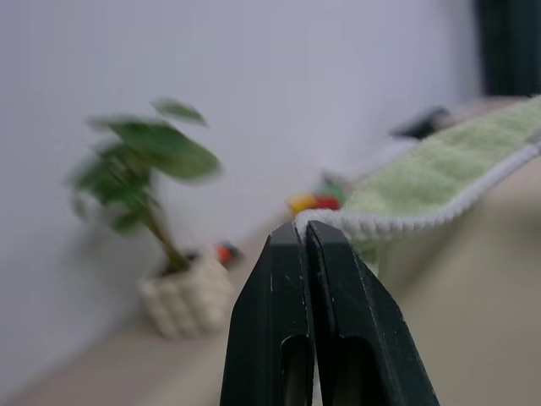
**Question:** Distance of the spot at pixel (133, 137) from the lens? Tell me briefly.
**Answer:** Along the camera's viewing axis, the spot at pixel (133, 137) is 34.3cm out.

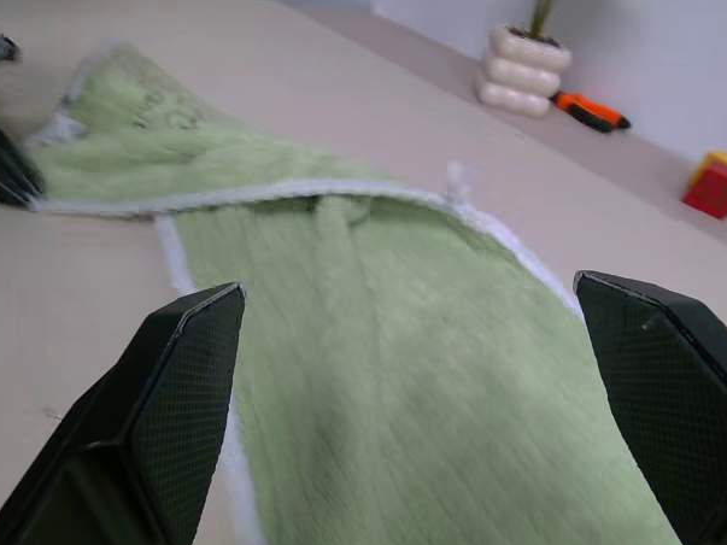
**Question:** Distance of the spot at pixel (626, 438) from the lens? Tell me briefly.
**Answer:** Along the camera's viewing axis, the spot at pixel (626, 438) is 8.3cm out.

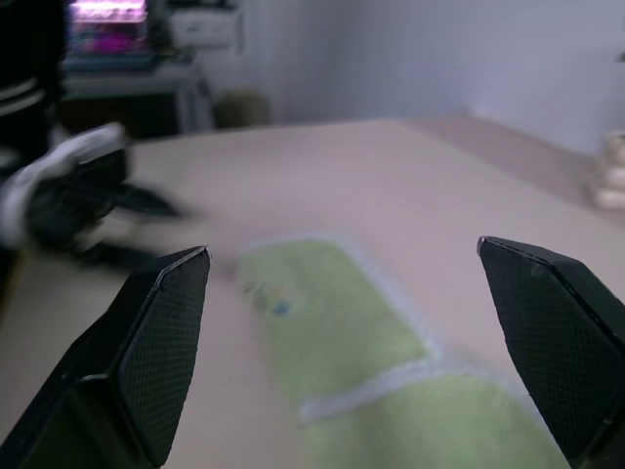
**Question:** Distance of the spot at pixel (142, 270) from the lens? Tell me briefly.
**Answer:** Along the camera's viewing axis, the spot at pixel (142, 270) is 7.6cm out.

